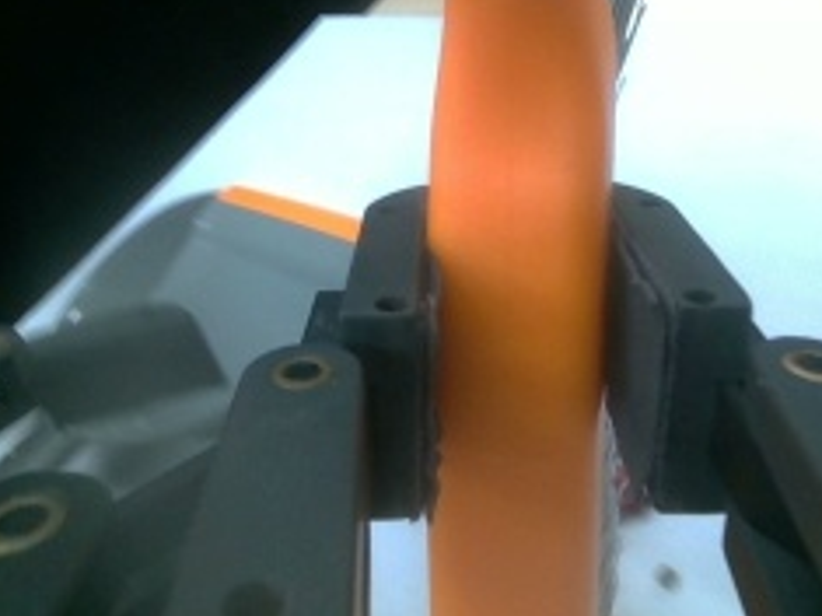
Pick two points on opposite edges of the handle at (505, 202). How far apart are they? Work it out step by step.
Real size ≈ 2.0 cm
Edge pixels: (431, 205), (606, 199)
Size in pixels = sqrt((606 - 431)^2 + (205 - 199)^2) = 175 px
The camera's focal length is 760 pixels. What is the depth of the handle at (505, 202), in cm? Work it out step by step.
Distance = focal length * real size / size in pixels = 760 * 2.0 / 175 = 8.7 cm
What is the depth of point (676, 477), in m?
0.079
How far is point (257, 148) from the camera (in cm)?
47.0
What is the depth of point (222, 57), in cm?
112.2
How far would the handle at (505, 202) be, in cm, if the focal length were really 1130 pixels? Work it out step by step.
Distance = focal length * real size / size in pixels = 1130 * 2.0 / 175 = 12.9 cm
